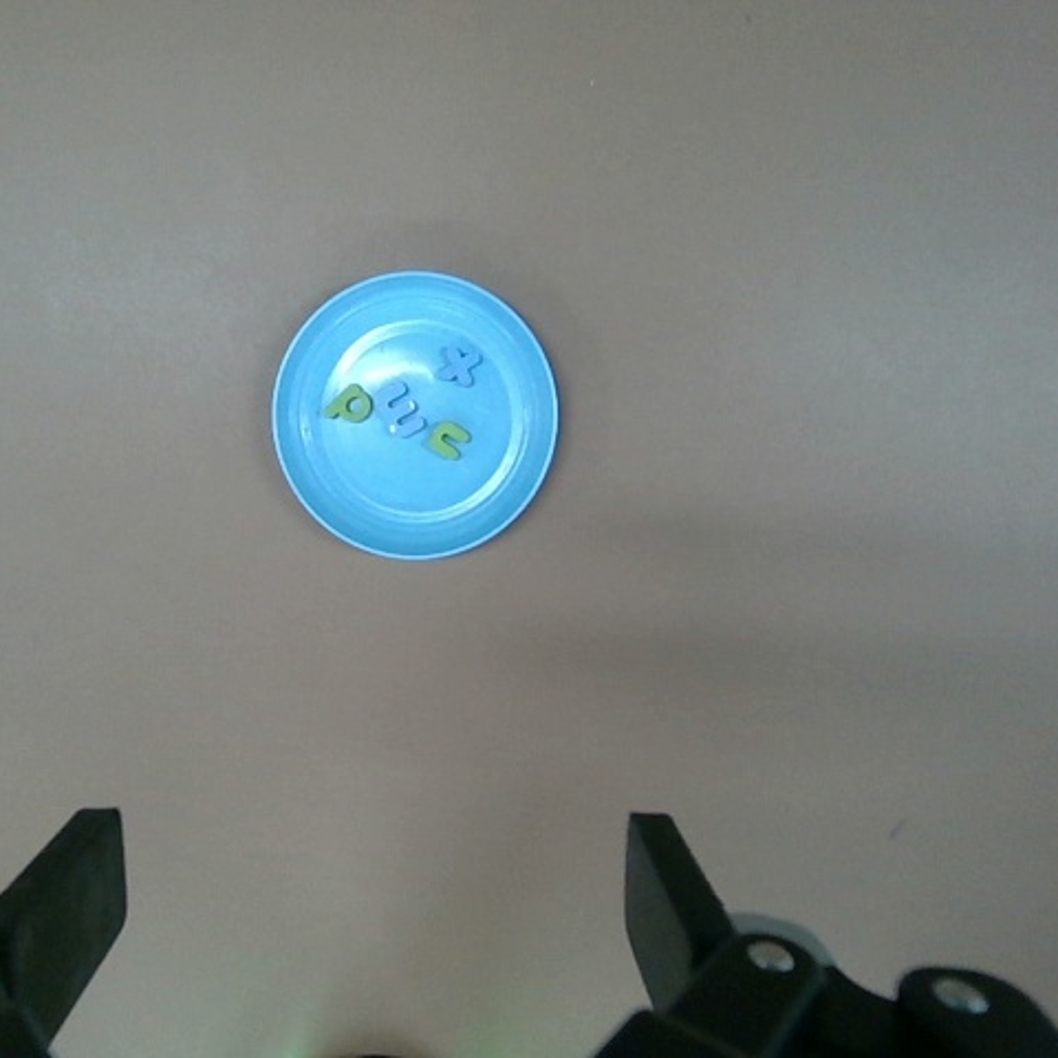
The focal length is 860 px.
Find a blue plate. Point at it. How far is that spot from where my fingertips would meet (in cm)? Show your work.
Where the fingertips would meet: at (374, 861), depth ≈ 16.4 cm
Blue plate: at (413, 391), depth ≈ 60.8 cm
Ahead = object depth − fingertip depth = 60.8 − 16.4 = 44.4 cm
Right of the fingertips ≈ 0.0 cm
Down from the fingertips ≈ -16.7 cm
Straight-line distance = √(ahead² + right² + down²) = √(44.4² + 0.0² + (-16.7)²) = 47.4 cm
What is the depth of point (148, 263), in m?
0.603
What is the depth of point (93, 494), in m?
0.630
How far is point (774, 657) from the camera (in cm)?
64.0
